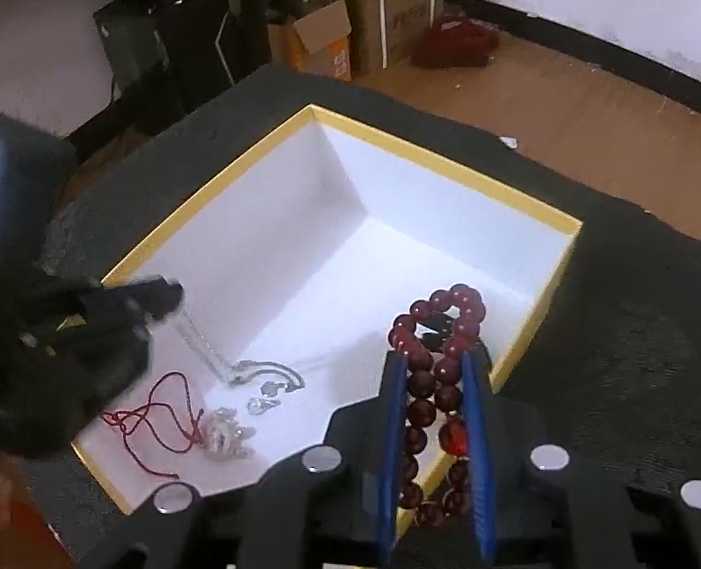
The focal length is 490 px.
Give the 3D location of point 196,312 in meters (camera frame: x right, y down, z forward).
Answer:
(-0.133, 0.025, 0.403)

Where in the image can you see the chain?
[264,375]

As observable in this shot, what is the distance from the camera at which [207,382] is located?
1.220ft

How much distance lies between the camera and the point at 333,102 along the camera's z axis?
575mm

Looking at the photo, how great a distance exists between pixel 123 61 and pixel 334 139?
3.386ft

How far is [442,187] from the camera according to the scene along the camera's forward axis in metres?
0.351

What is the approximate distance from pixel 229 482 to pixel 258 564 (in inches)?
11.65

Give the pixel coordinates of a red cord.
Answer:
(157, 418)

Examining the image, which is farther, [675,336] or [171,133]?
[171,133]

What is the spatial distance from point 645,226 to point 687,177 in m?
0.886

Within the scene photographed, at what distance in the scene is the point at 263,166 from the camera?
380 mm

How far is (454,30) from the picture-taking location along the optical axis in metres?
1.343

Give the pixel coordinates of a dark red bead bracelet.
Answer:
[446,331]

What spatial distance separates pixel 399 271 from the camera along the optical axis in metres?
0.412

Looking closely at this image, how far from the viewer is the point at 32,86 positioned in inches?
41.01

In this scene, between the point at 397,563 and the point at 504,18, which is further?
the point at 504,18

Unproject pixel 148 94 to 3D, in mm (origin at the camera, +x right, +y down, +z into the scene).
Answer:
(-554, -485, 1145)

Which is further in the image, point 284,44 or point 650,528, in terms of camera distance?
point 284,44

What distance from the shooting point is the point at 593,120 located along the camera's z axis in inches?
46.93

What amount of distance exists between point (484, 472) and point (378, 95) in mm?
572
